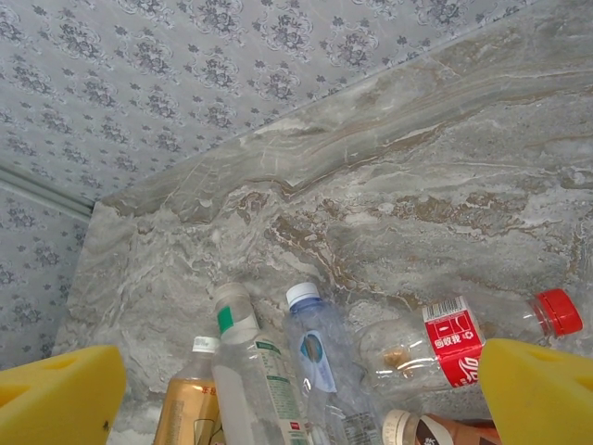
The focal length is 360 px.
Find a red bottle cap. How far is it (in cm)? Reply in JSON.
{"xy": [559, 306], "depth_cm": 23.8}
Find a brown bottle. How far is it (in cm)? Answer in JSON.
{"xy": [190, 417], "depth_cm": 33.9}
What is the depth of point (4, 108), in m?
0.551
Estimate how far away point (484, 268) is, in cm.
31.2
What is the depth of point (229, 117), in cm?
56.9
